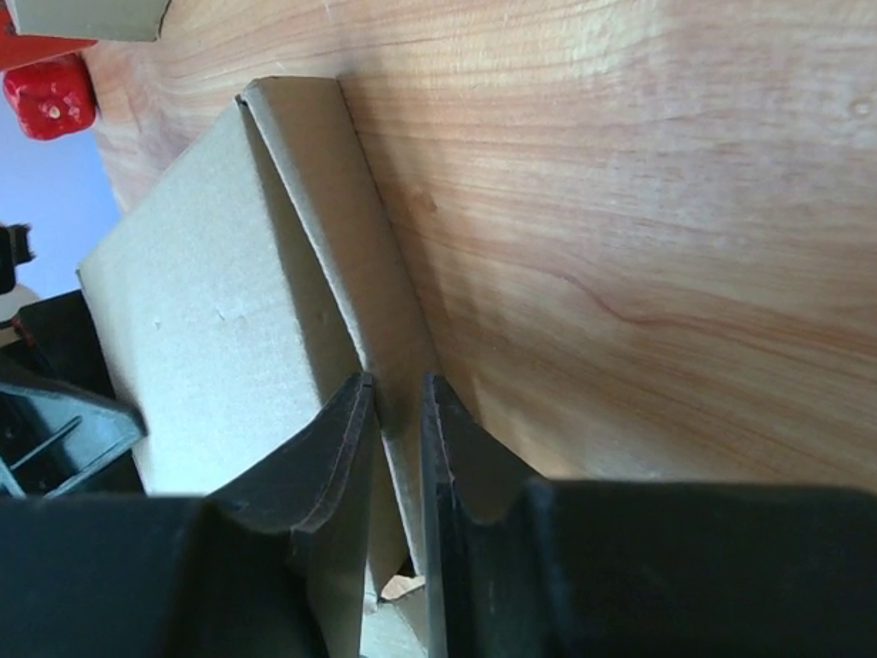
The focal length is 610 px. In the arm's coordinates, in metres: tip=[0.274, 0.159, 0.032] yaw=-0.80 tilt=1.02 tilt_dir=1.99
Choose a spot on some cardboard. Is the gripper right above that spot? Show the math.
Cardboard: at (249, 294)
Where the gripper would land: (402, 374)
Gap right in the image ≈ -0.045 m
Gap up in the image ≈ 0.008 m
Image right, in the arm's axes = (cos(yaw), sin(yaw)) = (cos(-0.80), sin(-0.80)) = (0.697, -0.717)
Image up, in the arm's axes = (-sin(yaw), cos(yaw)) = (0.717, 0.697)
Move = gap right × image right + gap up × image up = -0.045 × (0.697, -0.717) + 0.008 × (0.717, 0.697) = (-0.026, 0.038) m
New position = tip + move = (0.274, 0.159) + (-0.026, 0.038) = (0.248, 0.197) m
Length of the move = √((-0.026)² + 0.038²) = 0.046 m
Lined up (within 0.02 m)? 0.046 ≥ 0.02, so no
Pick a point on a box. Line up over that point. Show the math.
Box: at (98, 6)
Where the gripper would land: (402, 374)
Gap right in the image ≈ -0.214 m
Gap up in the image ≈ 0.067 m
Image right, in the arm's axes = (cos(yaw), sin(yaw)) = (cos(-0.80), sin(-0.80)) = (0.697, -0.717)
Image up, in the arm's axes = (-sin(yaw), cos(yaw)) = (0.717, 0.697)
Move = gap right × image right + gap up × image up = -0.214 × (0.697, -0.717) + 0.067 × (0.717, 0.697) = (-0.101, 0.200) m
New position = tip + move = (0.274, 0.159) + (-0.101, 0.200) = (0.173, 0.359) m
Length of the move = √((-0.101)² + 0.200²) = 0.224 m
Lined up before the move (within 0.02 m)? 0.224 ≥ 0.02, so no
